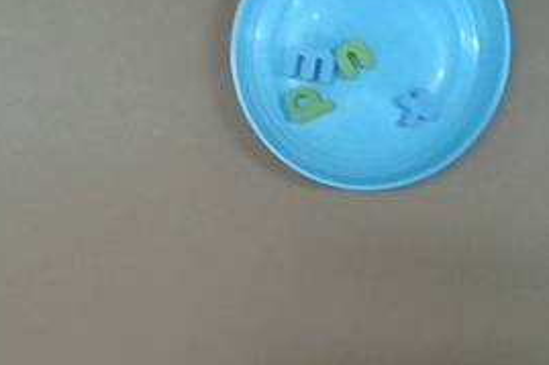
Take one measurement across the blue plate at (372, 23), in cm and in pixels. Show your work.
Physical size ≈ 20.0 cm
Opposite edges: (231, 47), (509, 47)
Size in the image = 509 - 231 = 278 px
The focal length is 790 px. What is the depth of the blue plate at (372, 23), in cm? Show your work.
Distance = focal length · physical size / size in the image = 790 · 20.0 / 278 = 56.8 cm
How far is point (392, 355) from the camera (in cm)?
63.0
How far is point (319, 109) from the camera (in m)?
0.595
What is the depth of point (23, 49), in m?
0.607
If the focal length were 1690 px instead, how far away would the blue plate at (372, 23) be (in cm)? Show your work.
Distance = focal length · physical size / size in the image = 1690 · 20.0 / 278 = 121.6 cm
